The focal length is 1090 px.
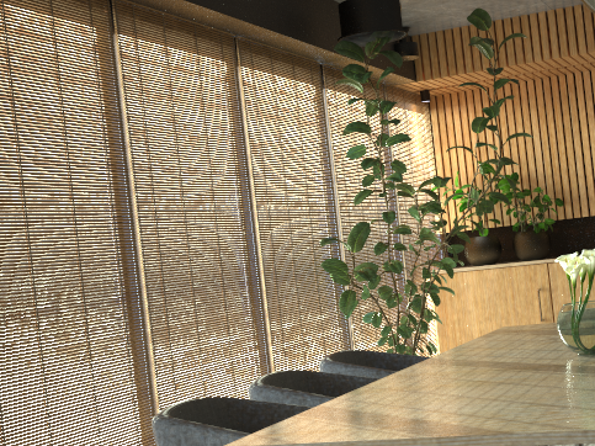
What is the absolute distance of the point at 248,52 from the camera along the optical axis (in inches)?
299

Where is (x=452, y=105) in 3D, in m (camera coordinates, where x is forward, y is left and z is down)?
(11.24, -1.60, -1.21)

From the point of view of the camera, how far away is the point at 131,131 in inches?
241

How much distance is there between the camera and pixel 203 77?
6966 millimetres

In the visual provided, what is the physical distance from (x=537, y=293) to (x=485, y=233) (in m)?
0.86

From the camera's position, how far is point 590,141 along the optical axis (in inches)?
420

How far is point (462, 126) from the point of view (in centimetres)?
1120

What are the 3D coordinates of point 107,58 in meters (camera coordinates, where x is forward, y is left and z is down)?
(6.01, 1.02, -0.89)

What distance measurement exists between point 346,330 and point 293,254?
1.13 metres

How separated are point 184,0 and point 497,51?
436cm

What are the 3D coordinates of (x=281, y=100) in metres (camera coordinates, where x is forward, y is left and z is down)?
(8.00, 0.11, -0.89)

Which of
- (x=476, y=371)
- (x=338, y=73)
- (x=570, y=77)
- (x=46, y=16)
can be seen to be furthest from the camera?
(x=570, y=77)

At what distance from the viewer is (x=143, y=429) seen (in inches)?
232

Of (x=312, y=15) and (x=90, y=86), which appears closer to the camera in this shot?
(x=90, y=86)

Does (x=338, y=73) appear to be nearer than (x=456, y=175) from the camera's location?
Yes

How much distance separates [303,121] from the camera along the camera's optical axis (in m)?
8.35

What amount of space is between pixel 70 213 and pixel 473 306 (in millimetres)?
5838

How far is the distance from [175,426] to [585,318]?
6.21 ft

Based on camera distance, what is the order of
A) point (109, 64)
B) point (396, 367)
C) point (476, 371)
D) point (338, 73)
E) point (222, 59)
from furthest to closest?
1. point (338, 73)
2. point (222, 59)
3. point (396, 367)
4. point (109, 64)
5. point (476, 371)

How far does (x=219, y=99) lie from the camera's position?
7129 mm

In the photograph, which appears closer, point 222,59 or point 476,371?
point 476,371

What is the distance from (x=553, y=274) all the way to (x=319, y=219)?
295cm

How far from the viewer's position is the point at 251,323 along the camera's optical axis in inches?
282
